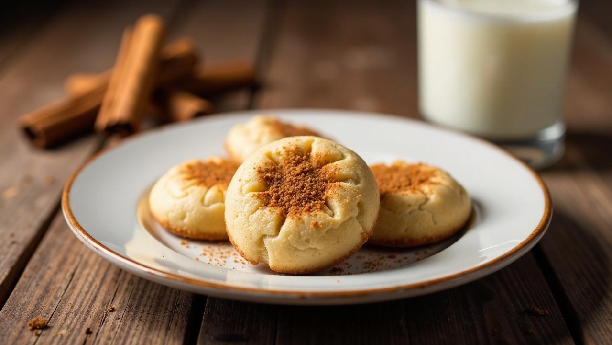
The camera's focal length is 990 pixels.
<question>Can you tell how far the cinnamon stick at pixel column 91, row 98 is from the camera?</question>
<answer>22.6 inches</answer>
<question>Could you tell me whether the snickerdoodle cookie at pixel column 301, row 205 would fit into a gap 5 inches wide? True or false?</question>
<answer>true</answer>
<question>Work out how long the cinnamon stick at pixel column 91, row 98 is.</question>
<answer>4.2 inches</answer>
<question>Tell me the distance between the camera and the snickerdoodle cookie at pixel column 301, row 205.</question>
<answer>14.4 inches</answer>
